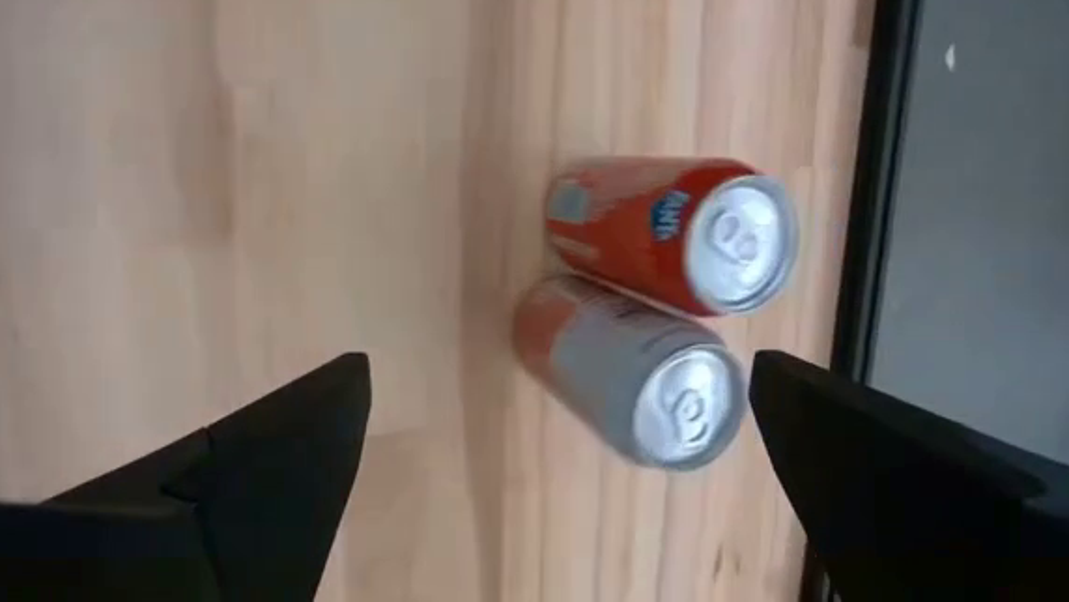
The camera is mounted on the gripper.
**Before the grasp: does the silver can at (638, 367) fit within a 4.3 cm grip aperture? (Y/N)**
N

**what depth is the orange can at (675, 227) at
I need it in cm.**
It's roughly 22.9 cm from the lens.

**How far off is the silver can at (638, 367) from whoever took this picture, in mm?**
About 236 mm.

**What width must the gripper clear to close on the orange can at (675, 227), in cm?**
Something like 5.9 cm.

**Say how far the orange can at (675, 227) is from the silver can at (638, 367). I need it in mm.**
Looks like 56 mm.

